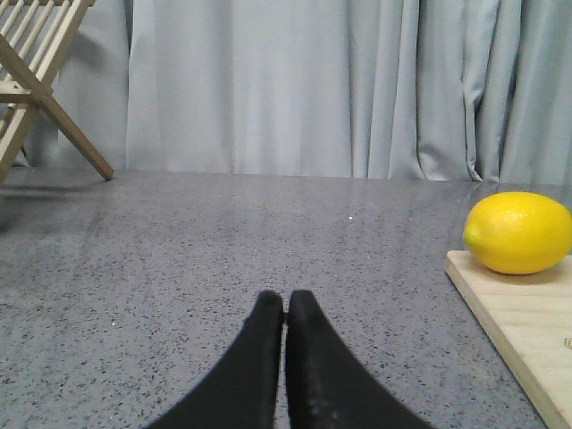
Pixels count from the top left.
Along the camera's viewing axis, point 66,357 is 10.8 in out.
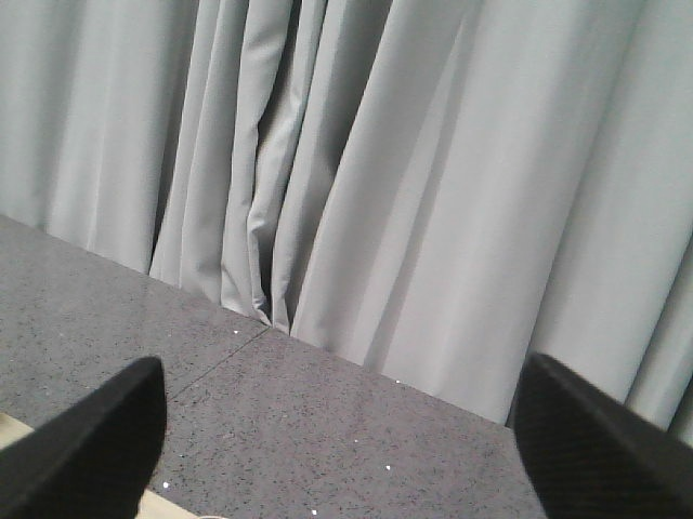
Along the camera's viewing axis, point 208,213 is 27.7 in out.
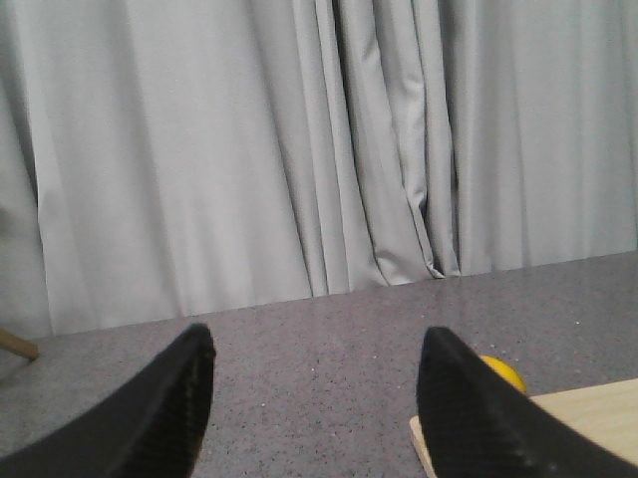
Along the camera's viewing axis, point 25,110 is 25.0 in out.
